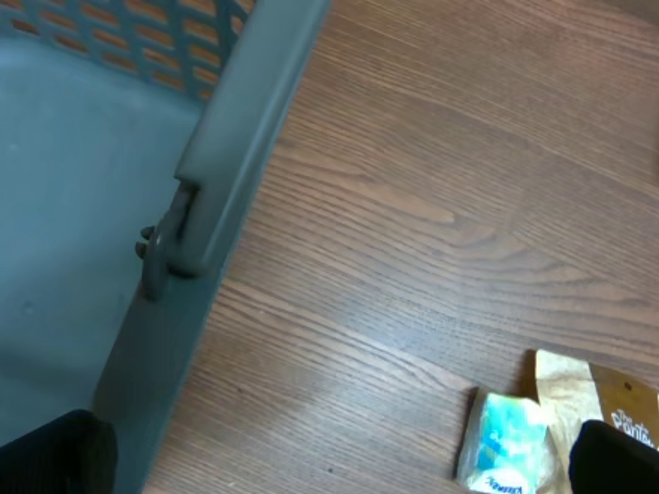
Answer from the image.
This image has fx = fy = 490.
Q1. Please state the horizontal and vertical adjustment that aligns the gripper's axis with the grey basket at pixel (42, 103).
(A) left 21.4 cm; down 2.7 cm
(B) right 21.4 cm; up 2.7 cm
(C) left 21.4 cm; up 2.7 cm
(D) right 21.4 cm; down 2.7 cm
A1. C

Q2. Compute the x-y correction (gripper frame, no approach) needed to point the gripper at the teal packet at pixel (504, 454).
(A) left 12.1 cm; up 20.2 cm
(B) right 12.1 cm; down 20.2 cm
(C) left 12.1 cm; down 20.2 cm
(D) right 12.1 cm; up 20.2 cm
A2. B

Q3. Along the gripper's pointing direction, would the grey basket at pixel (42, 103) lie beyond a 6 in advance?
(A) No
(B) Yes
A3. B

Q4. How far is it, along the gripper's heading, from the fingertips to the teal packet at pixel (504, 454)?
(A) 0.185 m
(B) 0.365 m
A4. A

